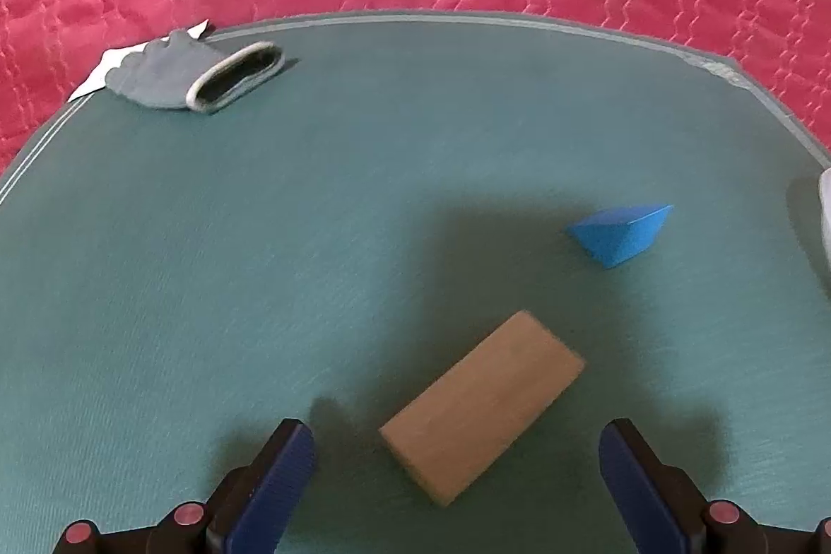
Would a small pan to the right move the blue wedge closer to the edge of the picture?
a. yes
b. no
b
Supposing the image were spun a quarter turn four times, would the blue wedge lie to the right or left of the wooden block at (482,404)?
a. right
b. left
a
